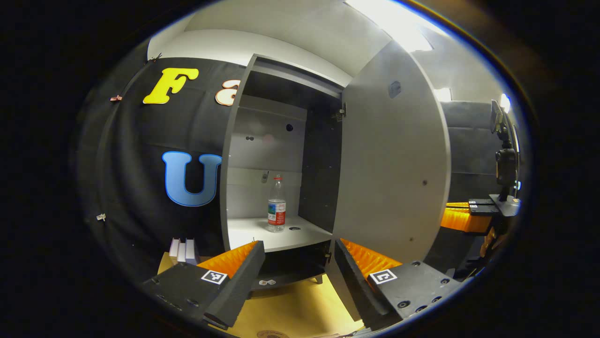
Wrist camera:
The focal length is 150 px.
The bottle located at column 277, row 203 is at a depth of 49.4 cm.
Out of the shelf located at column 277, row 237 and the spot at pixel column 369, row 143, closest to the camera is the spot at pixel column 369, row 143.
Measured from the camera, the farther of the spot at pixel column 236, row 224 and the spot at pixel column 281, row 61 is the spot at pixel column 236, row 224.
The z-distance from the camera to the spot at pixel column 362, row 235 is 37.0 cm.
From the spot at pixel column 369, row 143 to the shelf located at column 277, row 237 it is 43.7 cm.
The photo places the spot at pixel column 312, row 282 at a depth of 50.9 cm.
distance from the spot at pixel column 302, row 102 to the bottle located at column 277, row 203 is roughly 50.3 cm
